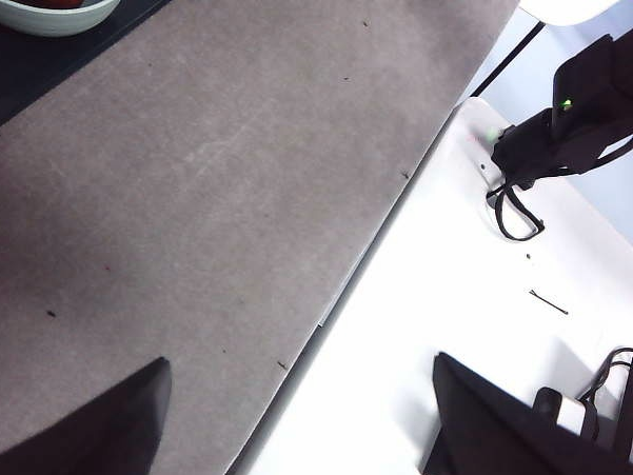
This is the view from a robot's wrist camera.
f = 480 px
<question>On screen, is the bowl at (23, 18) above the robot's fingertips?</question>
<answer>yes</answer>
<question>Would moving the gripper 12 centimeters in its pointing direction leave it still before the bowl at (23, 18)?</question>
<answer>yes</answer>
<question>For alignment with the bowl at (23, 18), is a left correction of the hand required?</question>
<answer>yes</answer>
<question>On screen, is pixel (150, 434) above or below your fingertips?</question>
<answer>below</answer>
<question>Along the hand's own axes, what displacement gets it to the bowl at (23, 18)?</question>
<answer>left 17.2 centimeters, up 10.3 centimeters, forward 21.9 centimeters</answer>
